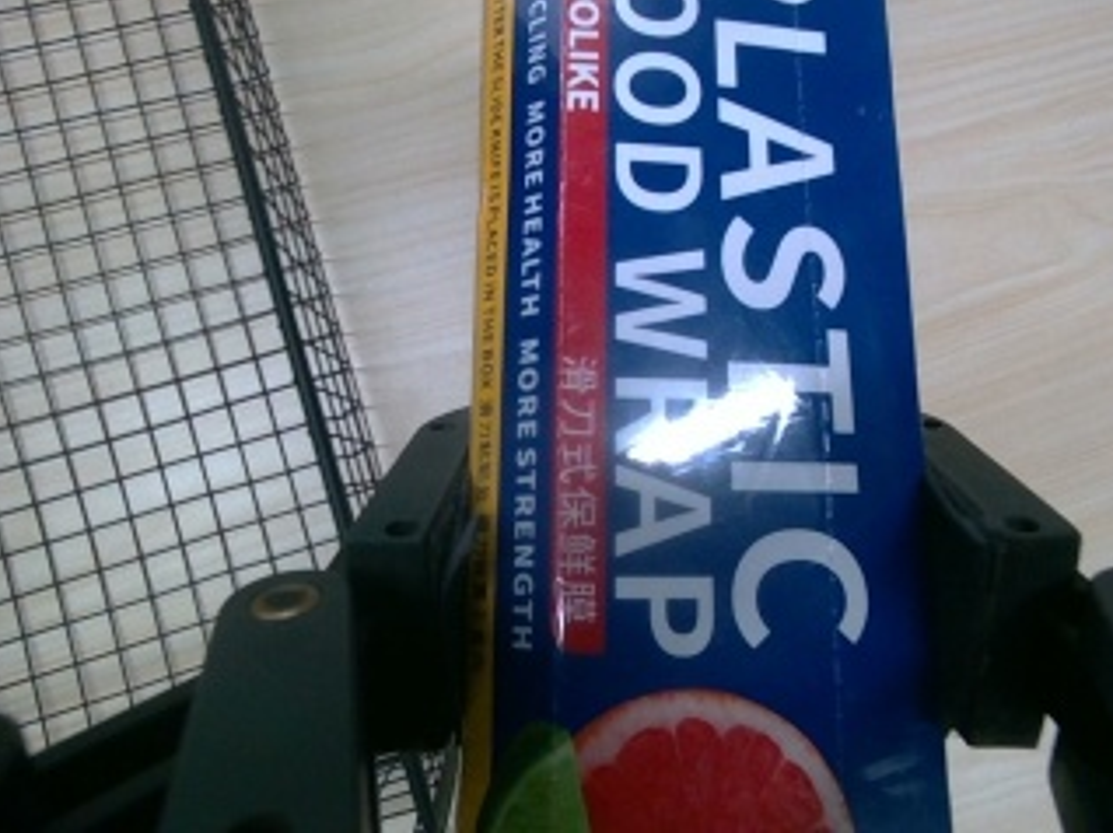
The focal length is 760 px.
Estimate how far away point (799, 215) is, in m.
0.08
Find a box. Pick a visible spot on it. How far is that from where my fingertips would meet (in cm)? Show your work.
Where the fingertips would meet: at (670, 463), depth ≈ 11.4 cm
Box: at (701, 649), depth ≈ 7.0 cm
Forward = object depth - fingertip depth = 7.0 - 11.4 = -4.4 cm
Right of the fingertips ≈ -0.1 cm
Down from the fingertips ≈ 1.4 cm
Distance = √(forward² + right² + down²) = √((-4.4)² + (-0.1)² + 1.4²) = 4.6 cm
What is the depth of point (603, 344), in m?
0.07
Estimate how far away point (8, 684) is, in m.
0.23
